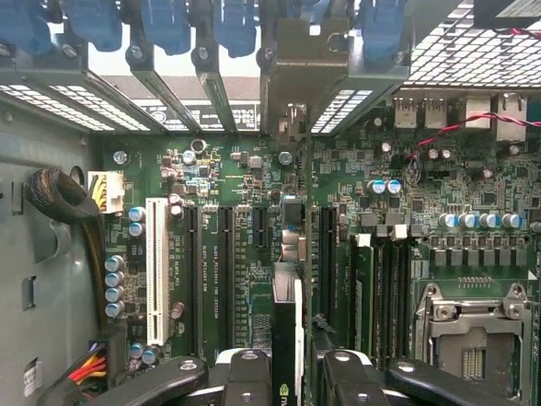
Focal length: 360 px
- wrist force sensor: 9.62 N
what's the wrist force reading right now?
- The wrist force sensor reads 9.62 N.
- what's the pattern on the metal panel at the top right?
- a grid of small holes
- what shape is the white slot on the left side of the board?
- It's a long, narrow rectangle.
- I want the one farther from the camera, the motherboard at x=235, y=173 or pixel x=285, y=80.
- The motherboard at x=235, y=173
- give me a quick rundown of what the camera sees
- We're looking into an open computer case with a green circuit board full of slots, capacitors and chips. A gripper at the bottom is around a narrow upright card, and metal slot brackets run along the top. There's a bundle of cables on the left and an empty-looking CPU socket area at the lower right.
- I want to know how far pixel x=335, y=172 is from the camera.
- ~22.4 cm
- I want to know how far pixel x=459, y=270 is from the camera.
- ~22.6 cm
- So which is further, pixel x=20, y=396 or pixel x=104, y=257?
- Pixel x=104, y=257
